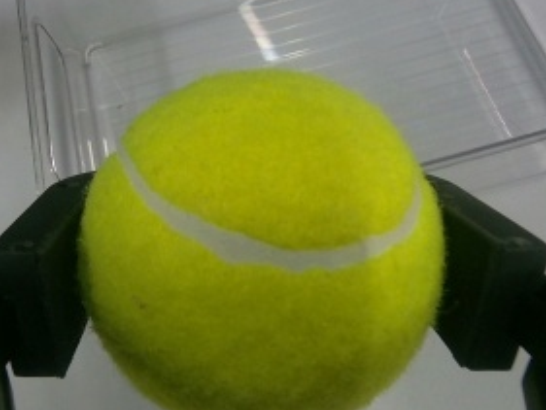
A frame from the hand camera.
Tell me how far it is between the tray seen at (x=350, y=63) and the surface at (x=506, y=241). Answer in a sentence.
The Euclidean distance from the tray seen at (x=350, y=63) to the surface at (x=506, y=241) measures 19.6 centimeters.
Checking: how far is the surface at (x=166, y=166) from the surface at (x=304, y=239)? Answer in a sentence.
The surface at (x=304, y=239) lies at a distance from the surface at (x=166, y=166) of about 2.4 centimeters.
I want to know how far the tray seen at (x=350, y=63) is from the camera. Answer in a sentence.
From the lens, the tray seen at (x=350, y=63) is about 25.2 centimeters away.
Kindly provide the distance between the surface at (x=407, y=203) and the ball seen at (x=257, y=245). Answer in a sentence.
The direct distance between the surface at (x=407, y=203) and the ball seen at (x=257, y=245) works out to 2.7 centimeters.
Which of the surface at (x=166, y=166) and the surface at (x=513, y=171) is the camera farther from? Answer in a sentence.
Between the surface at (x=166, y=166) and the surface at (x=513, y=171), the one lying at greater depth is the surface at (x=513, y=171).
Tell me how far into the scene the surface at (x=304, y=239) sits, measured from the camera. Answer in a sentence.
From where the picture was taken, the surface at (x=304, y=239) is about 6.2 centimeters away.
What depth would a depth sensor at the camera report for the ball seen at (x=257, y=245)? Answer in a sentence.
The z-distance from the camera to the ball seen at (x=257, y=245) is 6.1 centimeters.
